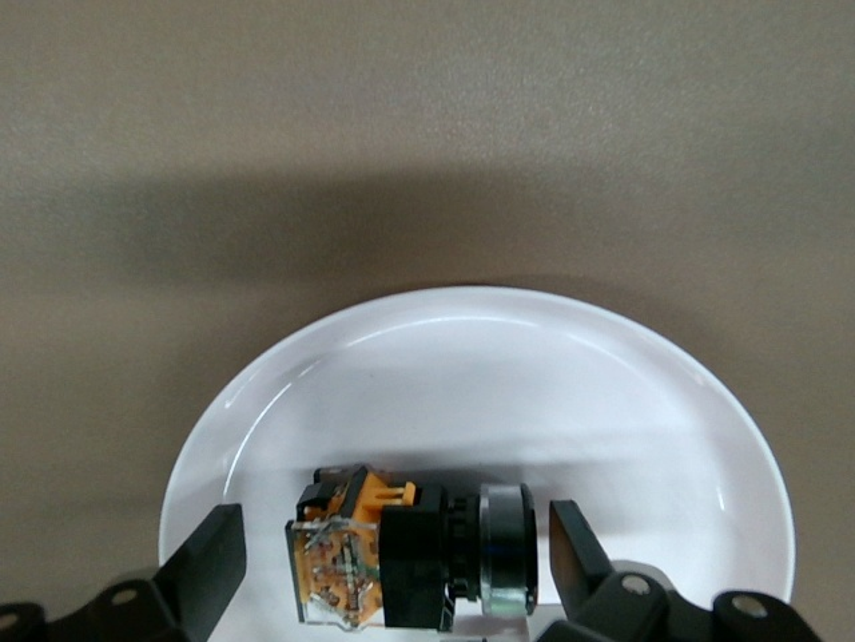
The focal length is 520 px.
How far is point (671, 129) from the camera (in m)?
0.135
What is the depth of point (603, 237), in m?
0.143
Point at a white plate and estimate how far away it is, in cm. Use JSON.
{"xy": [478, 384], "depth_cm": 15.1}
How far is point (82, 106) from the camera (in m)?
0.137
